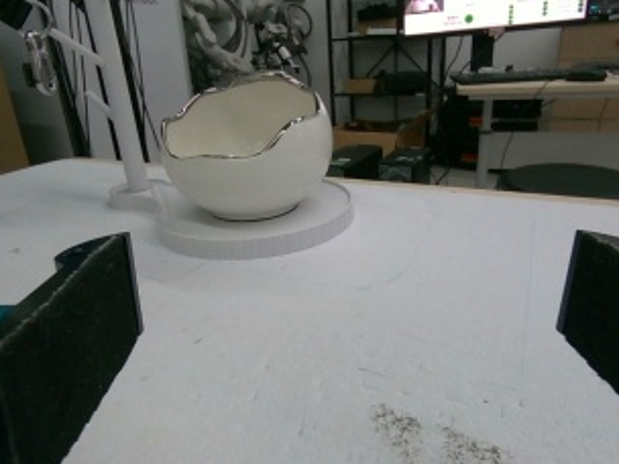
Is point (155, 444) nearer the camera than point (296, 251), or is it the reverse? point (155, 444)
Tell me the distance from the viewpoint to point (202, 102). about 37.7cm
What's the range from the camera to point (347, 76)? about 347.5cm
Which of these two is further from the camera: point (263, 13), point (255, 290)? point (263, 13)
Q: distance between point (255, 290) and point (11, 80)? about 262.2cm
From the camera, how far is point (11, 80)? about 224.7cm
Distance, point (347, 76) to point (202, 102)? about 331.4cm
